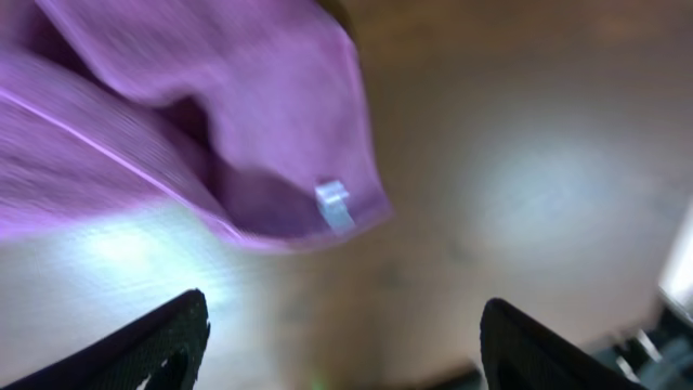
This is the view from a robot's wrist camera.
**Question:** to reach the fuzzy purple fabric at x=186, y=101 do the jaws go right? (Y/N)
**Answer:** N

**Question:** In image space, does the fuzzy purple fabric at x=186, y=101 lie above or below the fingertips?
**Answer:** above

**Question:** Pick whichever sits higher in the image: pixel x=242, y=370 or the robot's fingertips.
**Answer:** the robot's fingertips

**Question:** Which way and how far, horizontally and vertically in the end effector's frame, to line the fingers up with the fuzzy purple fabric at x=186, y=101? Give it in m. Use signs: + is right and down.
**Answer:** (-0.095, -0.034)

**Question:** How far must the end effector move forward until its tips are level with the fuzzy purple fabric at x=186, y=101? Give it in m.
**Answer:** 0.141

